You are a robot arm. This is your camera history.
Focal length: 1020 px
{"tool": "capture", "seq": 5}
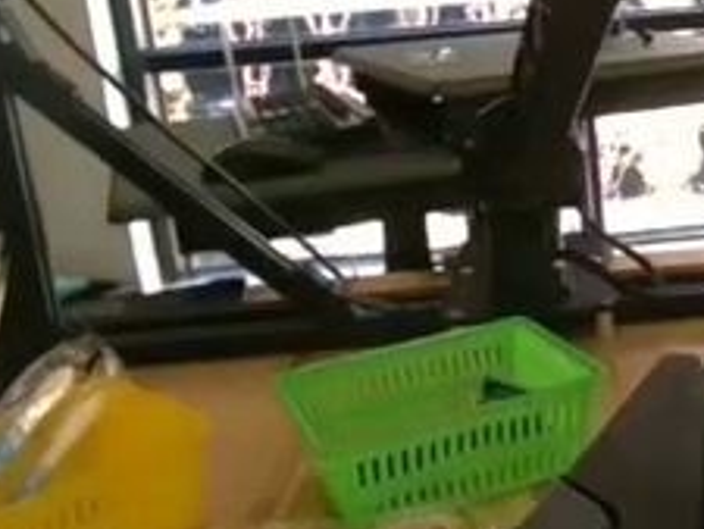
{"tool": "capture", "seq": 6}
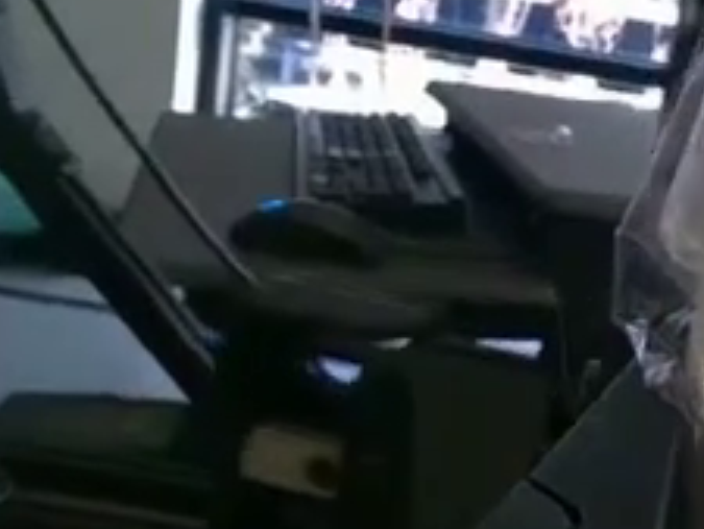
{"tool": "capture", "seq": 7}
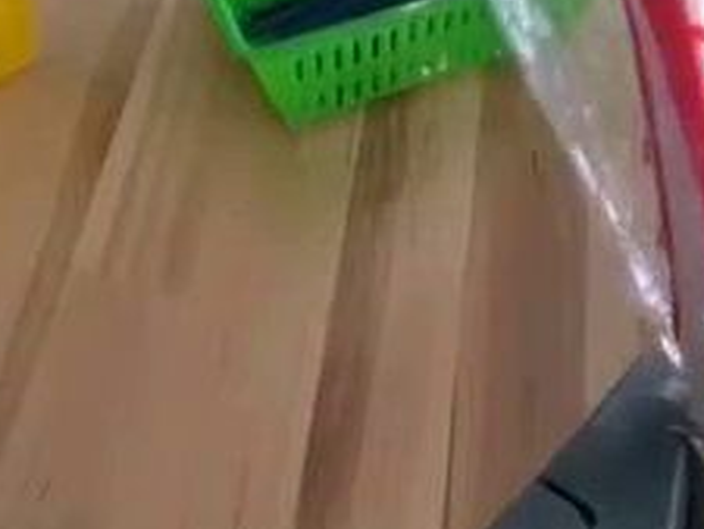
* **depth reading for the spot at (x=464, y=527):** 31.3 centimetres
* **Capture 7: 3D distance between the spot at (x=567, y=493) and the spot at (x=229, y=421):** 27.4 centimetres
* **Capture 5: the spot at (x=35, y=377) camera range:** 61.4 centimetres
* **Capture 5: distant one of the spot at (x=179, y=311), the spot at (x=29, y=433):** The spot at (x=179, y=311)
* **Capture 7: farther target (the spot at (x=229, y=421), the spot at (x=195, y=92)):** The spot at (x=195, y=92)
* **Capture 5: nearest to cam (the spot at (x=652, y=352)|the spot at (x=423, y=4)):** The spot at (x=652, y=352)
